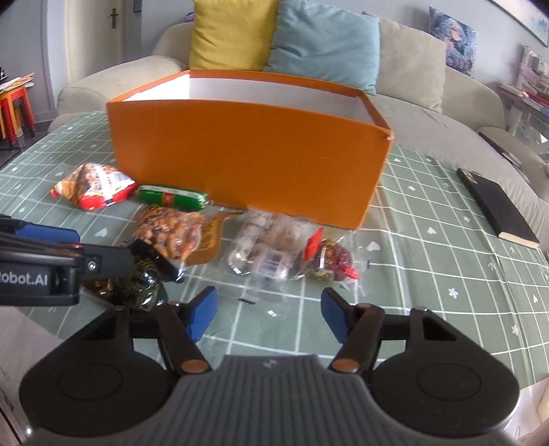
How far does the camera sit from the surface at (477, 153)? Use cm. Approximately 57.0 cm.
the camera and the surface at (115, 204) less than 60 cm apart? Yes.
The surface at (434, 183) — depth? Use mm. Approximately 382 mm.
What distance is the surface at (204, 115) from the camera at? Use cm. Approximately 20.7 cm.
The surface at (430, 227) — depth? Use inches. Approximately 11.3 in.
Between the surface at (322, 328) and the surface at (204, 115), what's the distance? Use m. Approximately 0.204 m.
